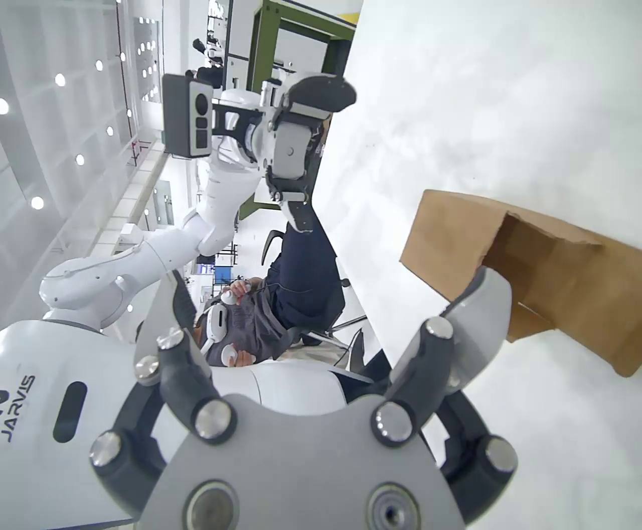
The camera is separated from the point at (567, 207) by 7.0 inches.
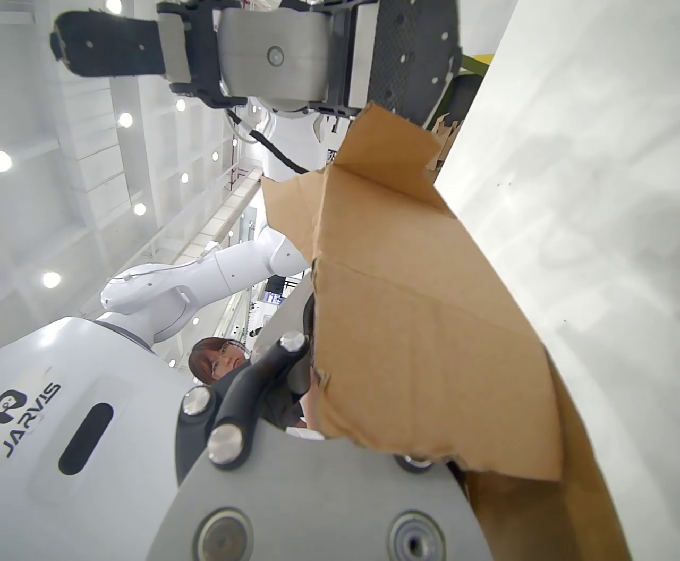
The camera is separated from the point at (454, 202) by 18.7 inches.
